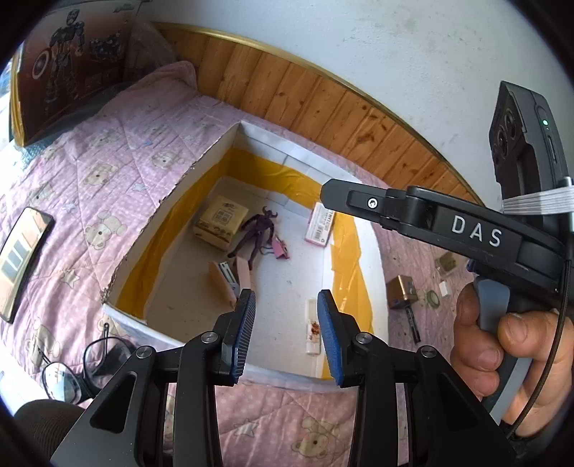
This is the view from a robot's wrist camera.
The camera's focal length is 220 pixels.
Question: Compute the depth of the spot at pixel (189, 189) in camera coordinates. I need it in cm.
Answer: 21.6 cm

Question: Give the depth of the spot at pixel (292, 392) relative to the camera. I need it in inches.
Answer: 8.7 in

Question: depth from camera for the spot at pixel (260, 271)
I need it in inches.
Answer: 12.2 in

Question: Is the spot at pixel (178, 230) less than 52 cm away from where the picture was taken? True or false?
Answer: true

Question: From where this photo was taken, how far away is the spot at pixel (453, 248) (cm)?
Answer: 6.2 cm

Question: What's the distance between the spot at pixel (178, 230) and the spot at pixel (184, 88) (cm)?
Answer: 57.3 cm

